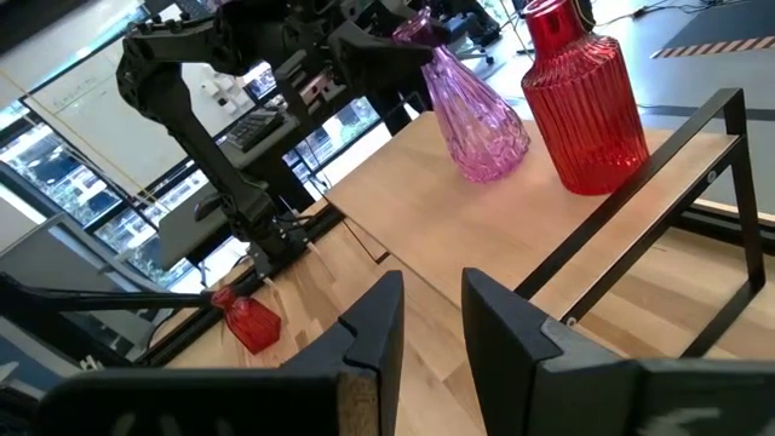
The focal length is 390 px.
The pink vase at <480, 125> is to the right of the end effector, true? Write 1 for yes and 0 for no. 1
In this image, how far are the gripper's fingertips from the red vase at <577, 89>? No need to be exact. 7 inches
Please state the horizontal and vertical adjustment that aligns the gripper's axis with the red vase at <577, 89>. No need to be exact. 4 inches right and 2 inches up
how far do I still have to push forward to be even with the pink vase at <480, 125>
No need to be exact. 10 inches
